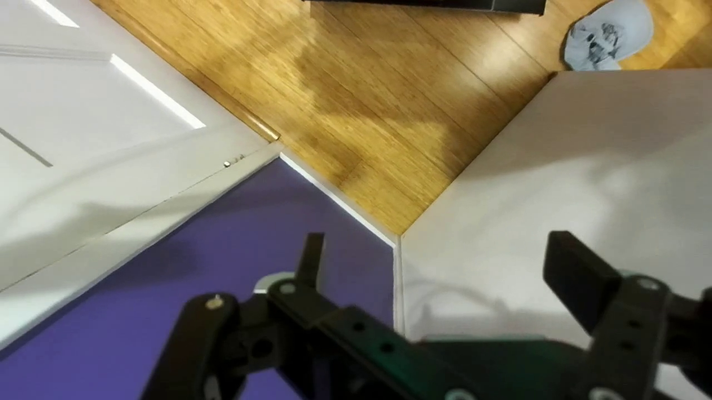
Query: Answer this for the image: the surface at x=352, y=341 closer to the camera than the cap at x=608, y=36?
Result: Yes
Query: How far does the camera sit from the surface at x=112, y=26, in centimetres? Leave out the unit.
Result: 95.7
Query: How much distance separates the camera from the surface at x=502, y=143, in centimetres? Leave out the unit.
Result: 93.5
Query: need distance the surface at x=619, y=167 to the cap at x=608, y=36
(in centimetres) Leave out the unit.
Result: 44.7
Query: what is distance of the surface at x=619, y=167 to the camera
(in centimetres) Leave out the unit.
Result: 54.7
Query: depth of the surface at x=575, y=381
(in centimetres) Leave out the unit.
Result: 7.5
